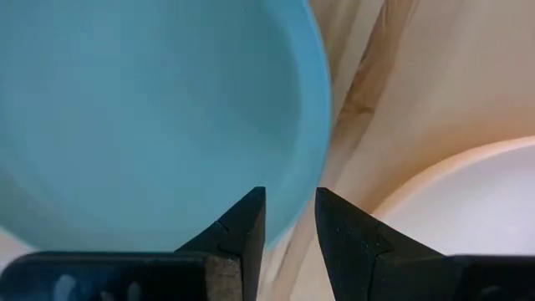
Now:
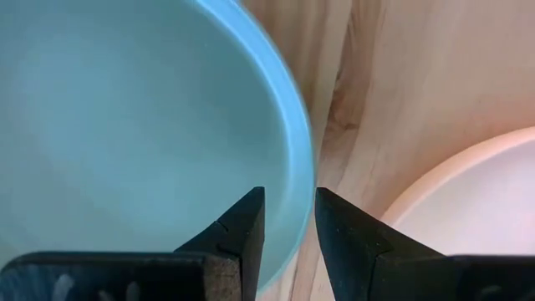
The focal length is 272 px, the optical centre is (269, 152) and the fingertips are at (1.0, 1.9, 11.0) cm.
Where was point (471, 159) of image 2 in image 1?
[471, 158]
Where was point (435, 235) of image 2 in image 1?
[425, 230]
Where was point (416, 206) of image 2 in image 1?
[410, 200]
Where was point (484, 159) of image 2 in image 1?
[483, 160]
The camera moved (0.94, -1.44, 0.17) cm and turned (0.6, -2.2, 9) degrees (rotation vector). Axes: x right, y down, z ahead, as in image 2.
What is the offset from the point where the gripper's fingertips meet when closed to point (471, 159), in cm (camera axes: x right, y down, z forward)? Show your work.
Same point in image 1: (471, 158)
Lens distortion: small
Corrected for the turn = (471, 158) rotated by (-0.6, 2.2, -9) degrees = (486, 128)
Shift in y = 128 - 159 = -31 px
Pixels from centre = 128 - 152 = -24 px
Depth = (focal length · move down - pixels from centre · move ahead) / shift = (272 · (-1.44) - (-24) · 0.17) / (-31) = (-391.68 - (-4.08)) / (-31) = -387.6 / (-31) = 12.5 cm
Right of the camera = (x - centre x) · depth / focal length = (471 - 269) · 12.5 / 272 = 9.3 cm
Down from the camera = (y - centre y) · depth / focal length = (159 - 152) · 12.5 / 272 = 0.3 cm
Offset = (right, down, depth) - fingertips = (9.3, 0.3, 12.5) - (1.0, 1.9, 11.0) = (8.3, -1.6, 1.5) cm
Would the fingertips close on that exact spot? no
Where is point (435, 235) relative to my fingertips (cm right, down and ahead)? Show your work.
Same point in image 1: (425, 230)
Lens distortion: small
Corrected for the turn = (425, 230) rotated by (-0.6, 2.2, -9) degrees = (451, 208)
Shift in y = 208 - 235 = -27 px
Pixels from centre = 208 - 152 = 56 px
Depth = (focal length · move down - pixels from centre · move ahead) / shift = (272 · (-1.44) - 56 · 0.17) / (-27) = (-391.68 - 9.52) / (-27) = -401.2 / (-27) = 14.9 cm
Right of the camera = (x - centre x) · depth / focal length = (435 - 269) · 14.9 / 272 = 9.1 cm
Down from the camera = (y - centre y) · depth / focal length = (235 - 152) · 14.9 / 272 = 4.5 cm
Offset = (right, down, depth) - fingertips = (9.1, 4.5, 14.9) - (1.0, 1.9, 11.0) = (8.1, 2.6, 3.9) cm
Would the fingertips close on that exact spot? no
